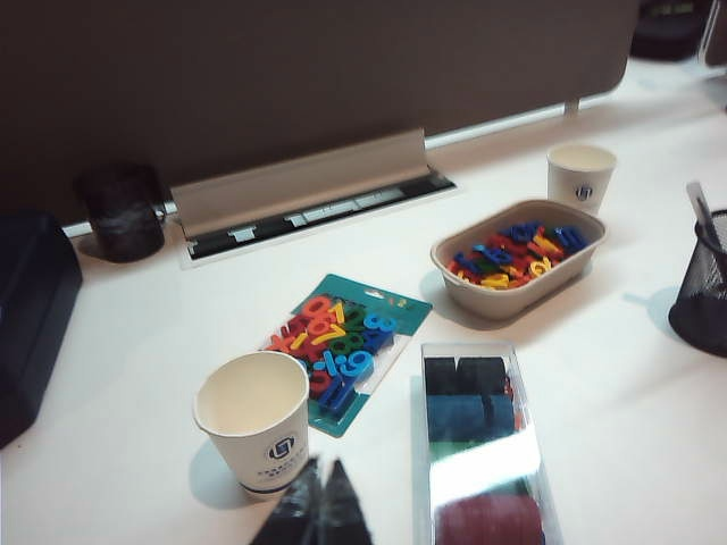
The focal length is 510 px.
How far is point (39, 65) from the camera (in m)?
0.559
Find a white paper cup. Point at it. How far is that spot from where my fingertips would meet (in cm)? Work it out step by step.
Where the fingertips would meet: at (322, 480), depth: about 9.5 cm
White paper cup: at (579, 167), depth: about 61.1 cm
Ahead = object depth - fingertip depth = 61.1 - 9.5 = 51.6 cm
Right of the fingertips: about 25.3 cm
Down from the fingertips: about -16.4 cm
Total distance = sqrt(ahead^2 + right^2 + down^2) = sqrt(51.6^2 + 25.3^2 + (-16.4)^2) = 59.8 cm
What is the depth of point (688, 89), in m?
0.979
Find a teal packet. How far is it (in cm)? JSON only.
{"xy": [349, 329], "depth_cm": 48.9}
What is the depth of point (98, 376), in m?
0.481
